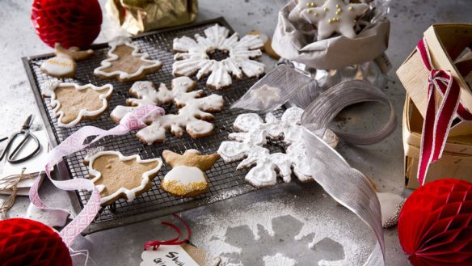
The distance from the camera to the snowflake cookie located at x=262, y=154 is 81 centimeters.
Depth comparison of point x=213, y=29 and point x=220, y=213: the farther is point x=213, y=29.
The distance between the lens and point x=56, y=63 is 91 centimeters.
Measured point to point, the snowflake cookie located at x=262, y=154 and point x=220, y=213 are 7 centimeters apart.
distance from point x=289, y=140 to point x=213, y=29 is roughly 21 centimeters
